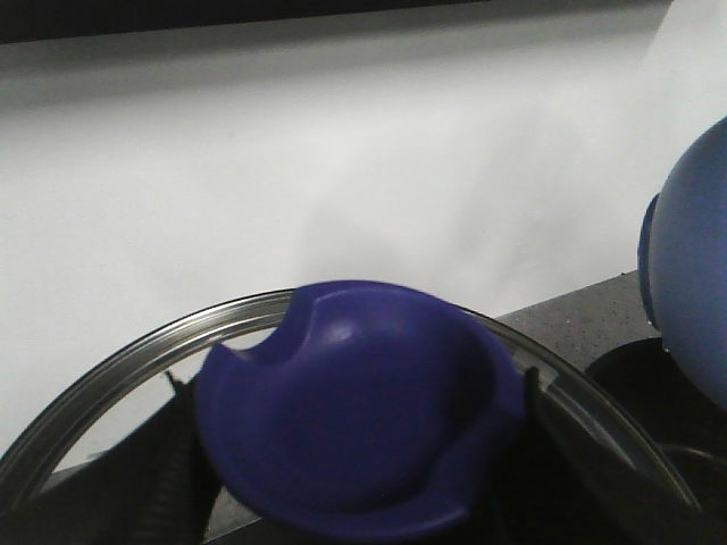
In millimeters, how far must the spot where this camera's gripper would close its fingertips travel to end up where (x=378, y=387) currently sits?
8

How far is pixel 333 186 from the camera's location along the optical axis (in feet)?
1.296

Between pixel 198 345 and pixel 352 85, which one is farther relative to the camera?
pixel 352 85

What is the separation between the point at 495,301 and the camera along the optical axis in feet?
1.770

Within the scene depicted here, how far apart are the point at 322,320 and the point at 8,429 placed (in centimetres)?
35.2

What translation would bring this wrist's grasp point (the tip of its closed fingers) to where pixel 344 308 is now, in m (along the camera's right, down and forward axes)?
(-0.004, -0.021, 0.003)

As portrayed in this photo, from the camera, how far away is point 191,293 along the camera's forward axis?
38.3cm

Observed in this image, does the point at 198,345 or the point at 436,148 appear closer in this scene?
the point at 198,345

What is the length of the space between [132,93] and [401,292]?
0.249 meters

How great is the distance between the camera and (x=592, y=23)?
1.392 feet

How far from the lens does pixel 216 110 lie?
1.094 feet

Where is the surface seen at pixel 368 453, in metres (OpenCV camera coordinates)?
(0.001, 0.037, 0.102)

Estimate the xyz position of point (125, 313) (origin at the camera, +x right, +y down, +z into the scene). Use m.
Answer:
(-0.156, 0.042, 0.367)

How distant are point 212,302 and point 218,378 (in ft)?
1.002

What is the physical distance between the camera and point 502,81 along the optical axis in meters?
0.415

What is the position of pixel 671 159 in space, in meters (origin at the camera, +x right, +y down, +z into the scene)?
(0.296, -0.087, 0.543)

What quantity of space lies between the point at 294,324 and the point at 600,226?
49.6 cm

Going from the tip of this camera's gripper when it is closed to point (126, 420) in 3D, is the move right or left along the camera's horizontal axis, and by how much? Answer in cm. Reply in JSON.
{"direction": "left", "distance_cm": 3.6}

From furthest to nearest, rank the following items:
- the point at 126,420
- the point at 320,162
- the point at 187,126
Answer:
1. the point at 320,162
2. the point at 187,126
3. the point at 126,420

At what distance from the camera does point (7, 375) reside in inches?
13.77

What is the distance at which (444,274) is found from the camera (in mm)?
488

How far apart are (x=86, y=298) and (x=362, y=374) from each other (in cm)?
29.3

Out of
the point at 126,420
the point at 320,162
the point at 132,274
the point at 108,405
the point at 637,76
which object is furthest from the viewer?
the point at 637,76

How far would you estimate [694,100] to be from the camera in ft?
1.689

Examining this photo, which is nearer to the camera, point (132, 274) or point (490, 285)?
point (132, 274)

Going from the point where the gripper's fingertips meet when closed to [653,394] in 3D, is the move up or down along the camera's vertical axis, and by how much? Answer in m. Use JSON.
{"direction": "down", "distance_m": 0.051}

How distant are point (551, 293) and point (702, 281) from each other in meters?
0.375
